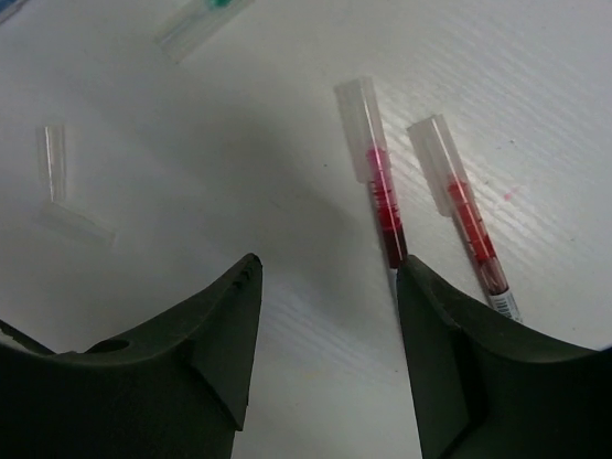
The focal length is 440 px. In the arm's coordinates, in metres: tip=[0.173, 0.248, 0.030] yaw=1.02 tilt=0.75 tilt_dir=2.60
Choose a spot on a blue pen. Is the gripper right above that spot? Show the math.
Blue pen: pixel (0, 3)
Spot straight below the gripper: (330, 240)
Gap right in the image: about -0.136 m
Gap up in the image: about 0.102 m
Image right, in the arm's axes = (cos(yaw), sin(yaw)) = (cos(1.02), sin(1.02)) = (0.523, 0.852)
Image up, in the arm's axes = (-sin(yaw), cos(yaw)) = (-0.852, 0.523)
Move = gap right * image right + gap up * image up = -0.136 * (0.523, 0.852) + 0.102 * (-0.852, 0.523) = (-0.158, -0.063) m
New position = tip + move = (0.173, 0.248) + (-0.158, -0.063) = (0.015, 0.185) m
Length of the move = sqrt((-0.158)^2 + (-0.063)^2) = 0.170 m
Lined up (within 0.02 m)? 0.170 >= 0.02, so no
